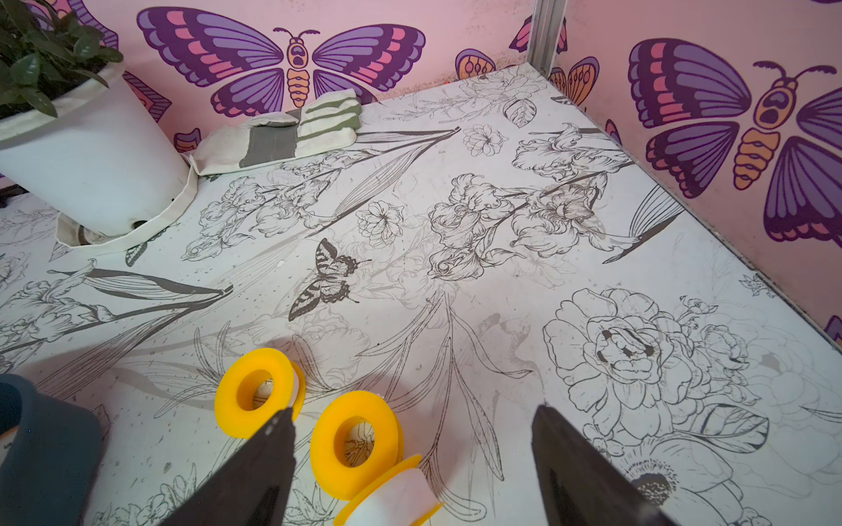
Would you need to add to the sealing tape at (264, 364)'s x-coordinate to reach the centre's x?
yes

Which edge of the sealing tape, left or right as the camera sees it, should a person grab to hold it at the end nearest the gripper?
right

